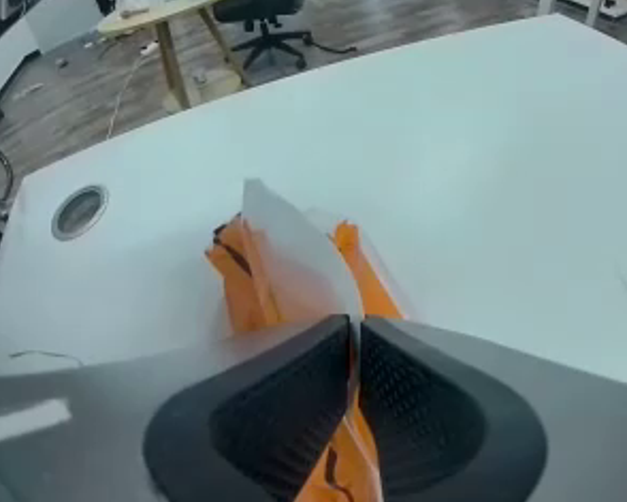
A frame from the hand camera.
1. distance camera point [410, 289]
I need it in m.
0.195 m
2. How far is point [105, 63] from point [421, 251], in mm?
3471 mm
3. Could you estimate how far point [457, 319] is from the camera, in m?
0.179 m
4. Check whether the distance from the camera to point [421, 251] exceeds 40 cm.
No
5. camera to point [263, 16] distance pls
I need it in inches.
60.7 in
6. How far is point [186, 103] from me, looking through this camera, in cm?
119.2 cm
